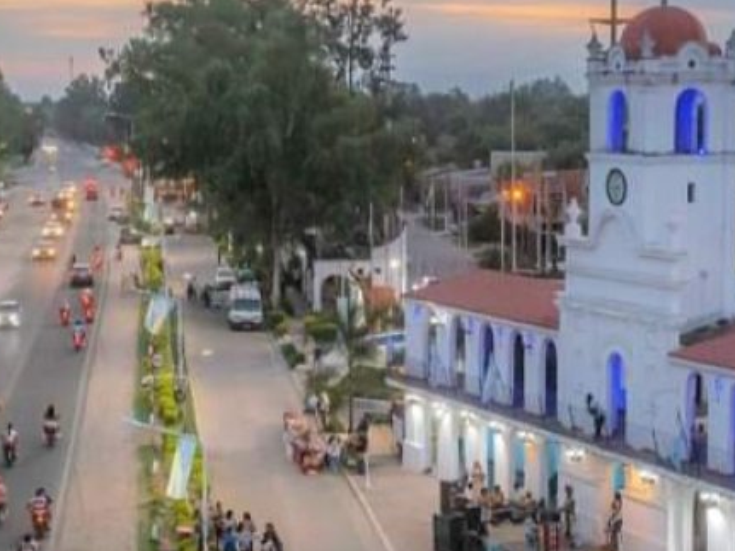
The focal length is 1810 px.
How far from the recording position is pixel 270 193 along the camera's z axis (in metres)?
77.1

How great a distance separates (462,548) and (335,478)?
9034 millimetres

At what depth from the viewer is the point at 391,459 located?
49879mm

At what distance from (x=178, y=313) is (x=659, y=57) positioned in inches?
1582

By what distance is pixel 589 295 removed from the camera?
39503mm

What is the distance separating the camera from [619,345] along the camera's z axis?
38.4 metres

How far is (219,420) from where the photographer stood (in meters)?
55.8

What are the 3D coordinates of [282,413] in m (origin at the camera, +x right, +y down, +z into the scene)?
(-2.68, 4.37, 57.09)

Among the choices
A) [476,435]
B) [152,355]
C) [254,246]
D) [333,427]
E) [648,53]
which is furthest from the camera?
[254,246]

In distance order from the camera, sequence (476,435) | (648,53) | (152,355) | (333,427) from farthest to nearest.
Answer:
(152,355)
(333,427)
(476,435)
(648,53)

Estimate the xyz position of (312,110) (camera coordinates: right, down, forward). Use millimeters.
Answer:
(-2253, -6911, 76383)

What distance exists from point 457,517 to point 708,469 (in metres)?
6.28

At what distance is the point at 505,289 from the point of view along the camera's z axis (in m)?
45.4

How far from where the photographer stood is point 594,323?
3931 centimetres

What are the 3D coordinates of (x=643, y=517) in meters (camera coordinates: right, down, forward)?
(5.73, 5.02, 37.03)

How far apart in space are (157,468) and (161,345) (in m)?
21.0

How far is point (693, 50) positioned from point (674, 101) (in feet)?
3.74

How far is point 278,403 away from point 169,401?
20.5 feet

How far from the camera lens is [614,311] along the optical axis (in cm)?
3834

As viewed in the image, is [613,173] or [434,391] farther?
[434,391]

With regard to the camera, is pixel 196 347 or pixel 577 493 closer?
pixel 577 493

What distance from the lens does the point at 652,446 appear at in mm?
36909

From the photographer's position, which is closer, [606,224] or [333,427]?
[606,224]
